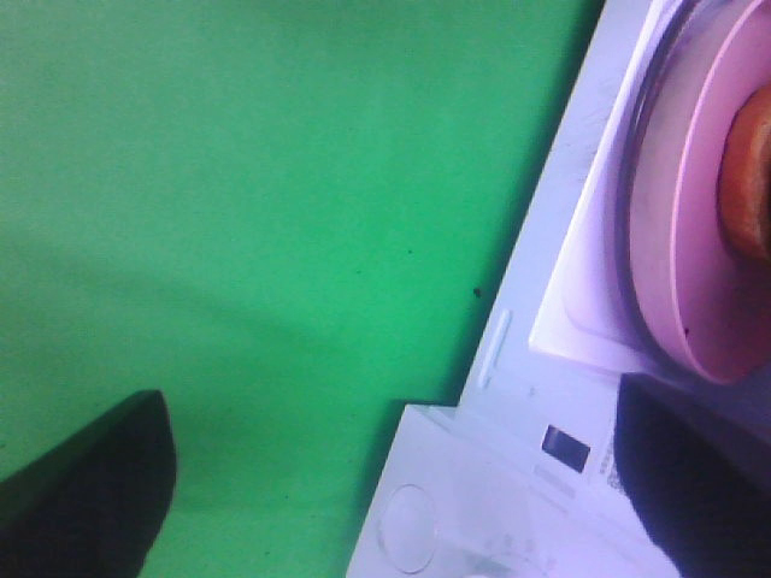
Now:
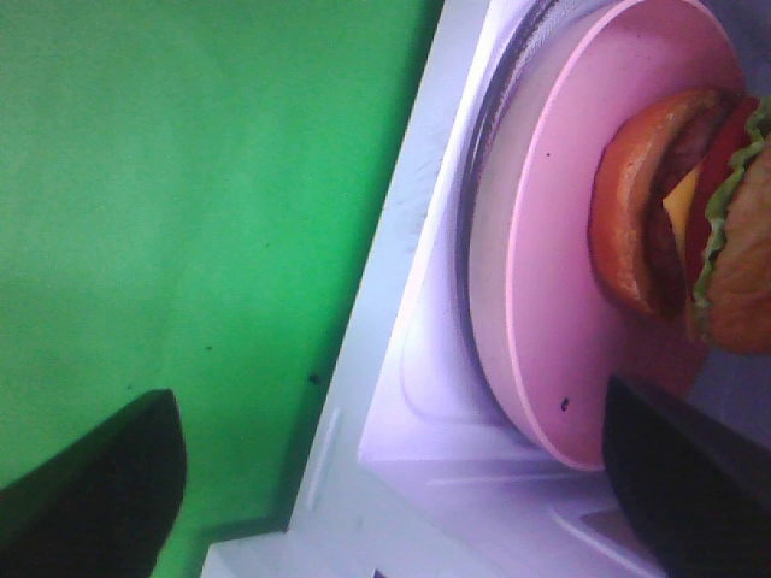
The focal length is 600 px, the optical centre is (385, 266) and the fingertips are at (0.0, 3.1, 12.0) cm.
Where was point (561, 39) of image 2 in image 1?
[723, 12]
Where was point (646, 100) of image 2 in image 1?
out of view
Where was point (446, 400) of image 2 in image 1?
[595, 319]
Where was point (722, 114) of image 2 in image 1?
out of view
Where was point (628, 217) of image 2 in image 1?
[759, 167]
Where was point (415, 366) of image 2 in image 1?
[574, 283]
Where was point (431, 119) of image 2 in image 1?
[602, 74]
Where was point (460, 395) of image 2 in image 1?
[605, 316]
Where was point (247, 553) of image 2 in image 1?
[435, 411]
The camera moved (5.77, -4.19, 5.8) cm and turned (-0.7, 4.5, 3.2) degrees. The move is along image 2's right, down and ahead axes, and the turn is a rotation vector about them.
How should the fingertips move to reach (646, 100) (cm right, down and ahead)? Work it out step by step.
Same point in image 1: out of view, so can't triangulate
Depth by eye ≈ 30.4 cm
Right of the camera ≈ 13.0 cm
Down from the camera ≈ -8.3 cm
Offset = (right, down, depth) − fingertips = (13.0, -8.3, 30.4) − (0.0, 3.1, 12.0) = (13.0, -11.4, 18.4) cm
Would closing now pinch that exact spot? no
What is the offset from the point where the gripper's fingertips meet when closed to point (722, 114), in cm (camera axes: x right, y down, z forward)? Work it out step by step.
Same point in image 1: out of view, so can't triangulate
Depth by eye ≈ 28.8 cm
Right of the camera ≈ 15.9 cm
Down from the camera ≈ -7.2 cm
Offset = (right, down, depth) − fingertips = (15.9, -7.2, 28.8) − (0.0, 3.1, 12.0) = (15.9, -10.3, 16.8) cm
Would closing now pinch that exact spot? no
